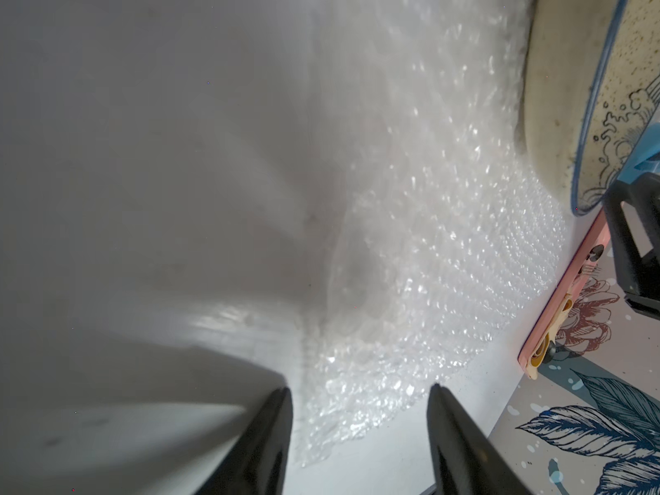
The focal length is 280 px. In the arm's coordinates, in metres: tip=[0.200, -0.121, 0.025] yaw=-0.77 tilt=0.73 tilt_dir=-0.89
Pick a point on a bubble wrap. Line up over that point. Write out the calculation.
Bubble wrap: pixel (454, 229)
Spot straight below the gripper: (324, 361)
Offset right in the picture: about 0.073 m
Offset up in the picture: about 0.031 m
Picture right, in the arm's axes = (cos(yaw), sin(yaw)) = (cos(-0.77), sin(-0.77)) = (0.718, -0.696)
Picture up, in the arm's axes = (-sin(yaw), cos(yaw)) = (0.696, 0.718)
Move = offset right * picture right + offset up * picture up = 0.073 * (0.718, -0.696) + 0.031 * (0.696, 0.718) = (0.074, -0.029) m
New position = tip + move = (0.200, -0.121) + (0.074, -0.029) = (0.274, -0.150) m
Length of the move = sqrt(0.074^2 + (-0.029)^2) = 0.079 m
Already lined up (within 0.02 m)? 0.079 >= 0.02, so no
